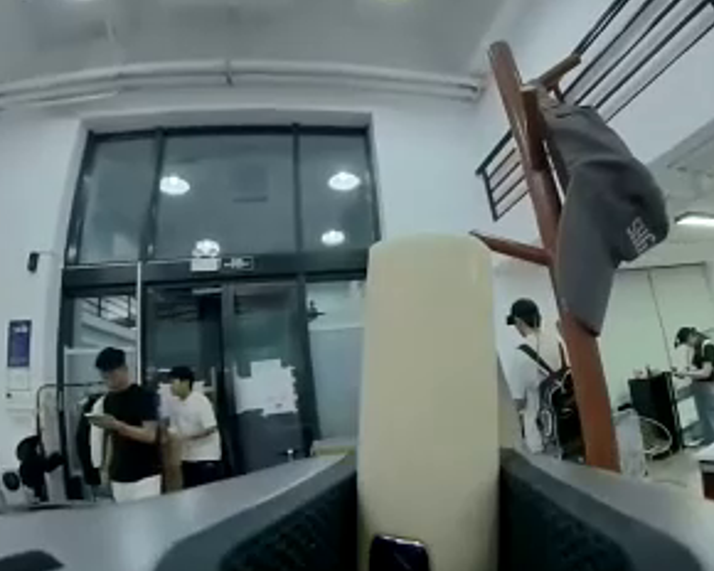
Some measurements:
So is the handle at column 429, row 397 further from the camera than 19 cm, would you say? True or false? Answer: false
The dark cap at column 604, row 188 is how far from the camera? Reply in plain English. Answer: The camera is separated from the dark cap at column 604, row 188 by 27.9 cm.
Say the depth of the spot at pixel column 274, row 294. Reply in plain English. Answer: The spot at pixel column 274, row 294 has a depth from the camera of 386.3 cm.
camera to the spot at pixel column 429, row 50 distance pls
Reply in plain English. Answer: As far as I can tell, the spot at pixel column 429, row 50 is 406.6 cm from the camera.
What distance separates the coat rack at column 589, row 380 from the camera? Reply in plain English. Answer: The distance between the lens and the coat rack at column 589, row 380 is 29.5 cm.
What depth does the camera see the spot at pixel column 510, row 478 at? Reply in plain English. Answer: The spot at pixel column 510, row 478 has a depth from the camera of 8.2 cm.
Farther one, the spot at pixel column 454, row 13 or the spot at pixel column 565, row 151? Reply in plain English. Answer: Between the spot at pixel column 565, row 151 and the spot at pixel column 454, row 13, the one that lies farther from the camera is the spot at pixel column 454, row 13.
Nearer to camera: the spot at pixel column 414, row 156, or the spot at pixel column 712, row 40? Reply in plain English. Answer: When the spot at pixel column 414, row 156 and the spot at pixel column 712, row 40 are compared by distance to the camera, the closer is the spot at pixel column 712, row 40.
